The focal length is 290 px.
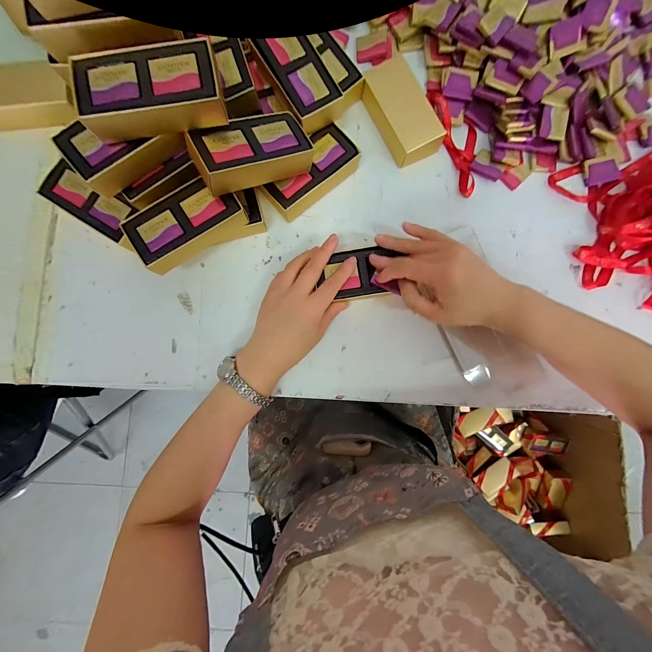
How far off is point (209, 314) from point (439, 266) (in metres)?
0.26

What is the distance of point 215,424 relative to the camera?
0.30 metres

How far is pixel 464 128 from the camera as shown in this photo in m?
0.37

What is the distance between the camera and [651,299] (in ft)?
1.14

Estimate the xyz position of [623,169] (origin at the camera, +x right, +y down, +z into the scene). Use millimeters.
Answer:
(387, -204, 372)

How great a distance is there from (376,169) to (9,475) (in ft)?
2.97

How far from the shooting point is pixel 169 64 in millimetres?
236

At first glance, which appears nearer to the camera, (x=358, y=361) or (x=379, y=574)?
(x=379, y=574)

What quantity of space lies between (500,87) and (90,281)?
54.2 centimetres

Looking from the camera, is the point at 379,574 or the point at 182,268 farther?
the point at 182,268

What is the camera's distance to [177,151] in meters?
0.29

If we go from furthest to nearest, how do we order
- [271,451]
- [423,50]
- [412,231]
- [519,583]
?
[271,451]
[423,50]
[412,231]
[519,583]

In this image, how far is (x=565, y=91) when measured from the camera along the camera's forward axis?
0.35 m

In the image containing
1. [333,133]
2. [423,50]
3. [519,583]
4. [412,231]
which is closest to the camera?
[519,583]

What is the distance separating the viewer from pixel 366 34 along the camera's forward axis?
0.38 m

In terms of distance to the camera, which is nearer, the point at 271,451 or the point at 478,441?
the point at 271,451

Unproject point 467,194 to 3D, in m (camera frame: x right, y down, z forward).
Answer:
(0.177, -0.165, 0.357)

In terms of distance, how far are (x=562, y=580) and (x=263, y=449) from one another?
450 millimetres

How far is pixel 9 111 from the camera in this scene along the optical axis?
344 millimetres

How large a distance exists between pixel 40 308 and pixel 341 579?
43.1 cm

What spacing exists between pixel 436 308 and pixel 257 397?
207 millimetres

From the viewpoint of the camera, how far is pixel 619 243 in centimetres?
35.9

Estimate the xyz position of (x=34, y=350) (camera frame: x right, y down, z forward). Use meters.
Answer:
(-0.346, 0.029, 0.338)
